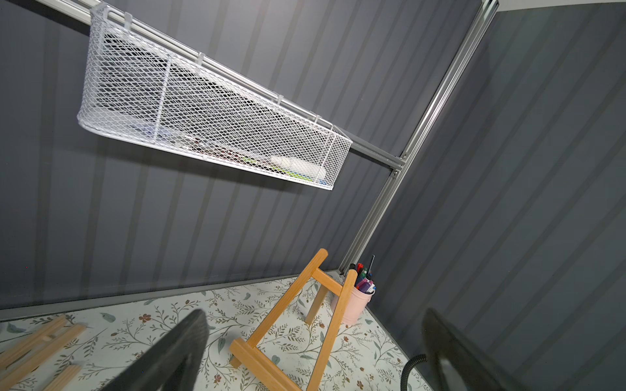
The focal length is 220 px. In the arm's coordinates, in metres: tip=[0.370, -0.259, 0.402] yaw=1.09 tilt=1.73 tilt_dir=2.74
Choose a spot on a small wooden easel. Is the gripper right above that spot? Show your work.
Small wooden easel: pixel (248, 356)
Where the gripper would land: below the picture
Offset right in the picture ≈ 0.009 m
Offset up in the picture ≈ 0.226 m
Picture right, in the arm's axes = (cos(yaw), sin(yaw)) = (cos(1.09), sin(1.09)) = (0.462, 0.887)
Picture up, in the arm's axes = (-sin(yaw), cos(yaw)) = (-0.887, 0.462)
Move = offset right × picture right + offset up × picture up = 0.009 × (0.462, 0.887) + 0.226 × (-0.887, 0.462) = (-0.196, 0.112) m
New position = tip + move = (0.370, -0.259) + (-0.196, 0.112) = (0.174, -0.147) m
Distance to move = √((-0.196)² + 0.112²) = 0.226 m
Lined up (within 0.02 m)? 0.226 ≥ 0.02, so no
